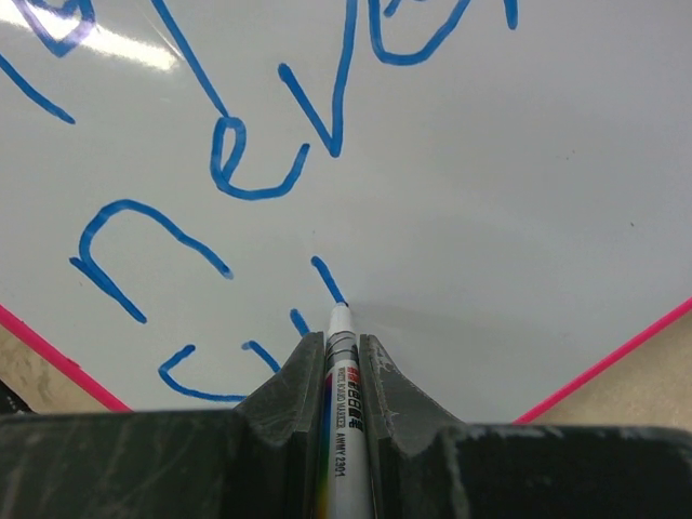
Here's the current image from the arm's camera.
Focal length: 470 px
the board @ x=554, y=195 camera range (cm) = 18.7
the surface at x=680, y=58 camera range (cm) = 17.7
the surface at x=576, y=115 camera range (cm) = 17.8
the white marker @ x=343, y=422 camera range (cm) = 9.4
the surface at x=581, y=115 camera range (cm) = 17.8
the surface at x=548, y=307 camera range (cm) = 20.4
